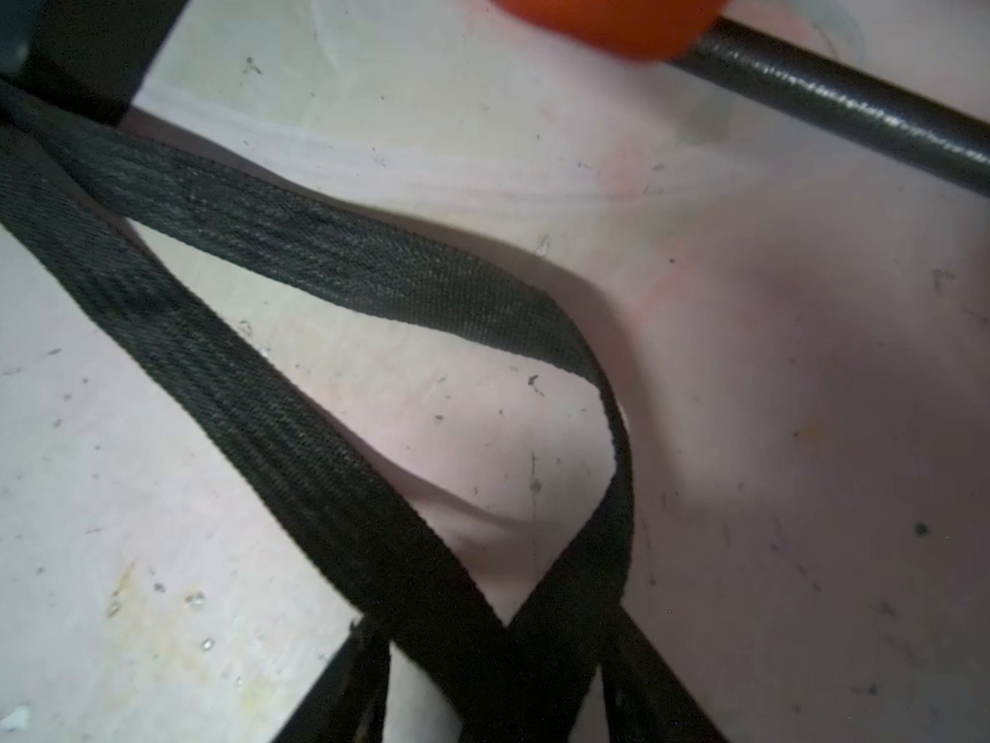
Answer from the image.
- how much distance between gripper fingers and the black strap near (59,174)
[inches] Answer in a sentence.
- The black strap near (59,174) is located 6.8 inches from the end effector's fingertips.
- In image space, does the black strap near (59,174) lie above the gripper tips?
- Yes.
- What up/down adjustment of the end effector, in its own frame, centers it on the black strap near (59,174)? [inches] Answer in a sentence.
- The up/down move of the end effector in its own frame that lines it up with the black strap near (59,174) is 3.3 inches up.
